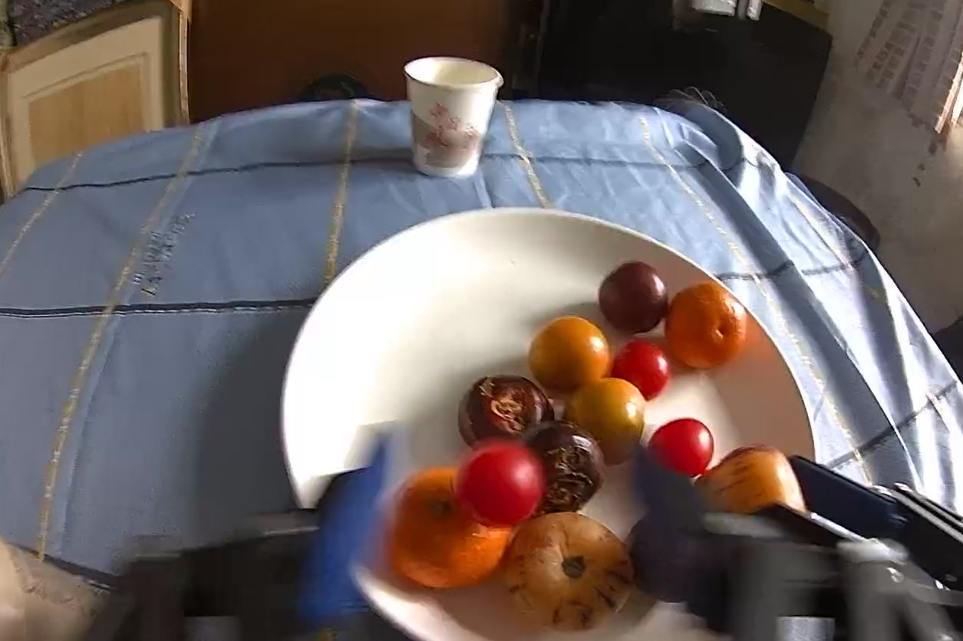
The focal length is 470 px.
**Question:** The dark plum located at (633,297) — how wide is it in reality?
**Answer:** 1.5 inches

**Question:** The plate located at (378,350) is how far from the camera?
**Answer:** 8.9 inches

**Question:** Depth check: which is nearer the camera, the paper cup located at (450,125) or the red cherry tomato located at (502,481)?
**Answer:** The red cherry tomato

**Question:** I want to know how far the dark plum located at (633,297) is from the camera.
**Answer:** 9.7 inches

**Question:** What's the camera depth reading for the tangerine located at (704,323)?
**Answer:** 9.1 inches

